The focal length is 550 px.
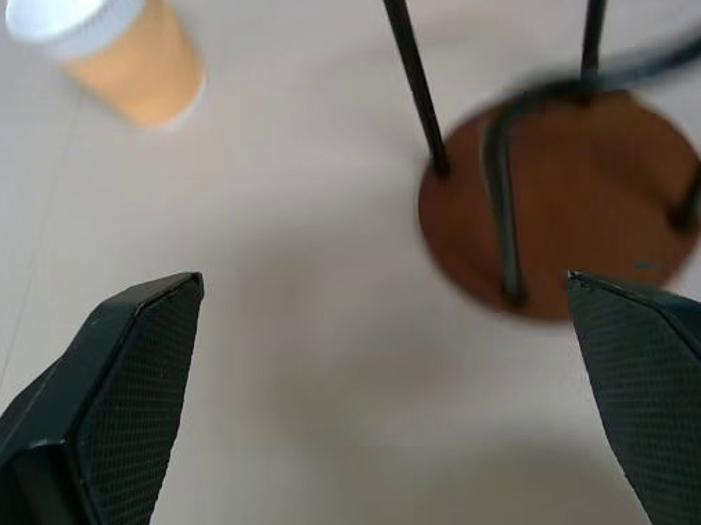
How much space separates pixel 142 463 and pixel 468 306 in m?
0.16

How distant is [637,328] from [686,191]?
0.14 m

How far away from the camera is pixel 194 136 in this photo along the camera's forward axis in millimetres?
306

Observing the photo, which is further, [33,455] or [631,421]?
[631,421]

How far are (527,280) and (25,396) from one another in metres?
0.18

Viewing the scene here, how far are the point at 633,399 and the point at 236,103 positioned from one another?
27.1cm

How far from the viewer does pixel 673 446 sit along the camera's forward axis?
0.07 m

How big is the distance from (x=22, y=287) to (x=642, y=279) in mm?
304

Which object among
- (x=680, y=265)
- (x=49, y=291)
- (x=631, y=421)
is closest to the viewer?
(x=631, y=421)

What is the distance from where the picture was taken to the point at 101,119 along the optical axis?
334 millimetres

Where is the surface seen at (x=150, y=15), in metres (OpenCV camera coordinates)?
(-0.099, -0.123, 0.262)

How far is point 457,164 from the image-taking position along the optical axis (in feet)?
0.78

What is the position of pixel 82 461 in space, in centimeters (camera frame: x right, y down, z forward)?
(-2.9, 2.2, 5.8)

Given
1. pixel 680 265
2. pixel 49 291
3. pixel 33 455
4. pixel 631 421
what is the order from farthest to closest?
pixel 49 291 → pixel 680 265 → pixel 631 421 → pixel 33 455

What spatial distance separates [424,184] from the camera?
0.786ft

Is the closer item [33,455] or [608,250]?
[33,455]

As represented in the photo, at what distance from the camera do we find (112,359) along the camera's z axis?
66 mm

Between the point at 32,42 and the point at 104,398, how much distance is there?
0.822 ft

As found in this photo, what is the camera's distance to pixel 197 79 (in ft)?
1.03

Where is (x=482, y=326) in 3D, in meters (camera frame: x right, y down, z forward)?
(0.050, 0.024, 0.211)

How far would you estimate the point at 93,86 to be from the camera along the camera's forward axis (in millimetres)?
280

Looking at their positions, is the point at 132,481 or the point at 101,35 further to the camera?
the point at 101,35

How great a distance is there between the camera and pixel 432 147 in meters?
0.22
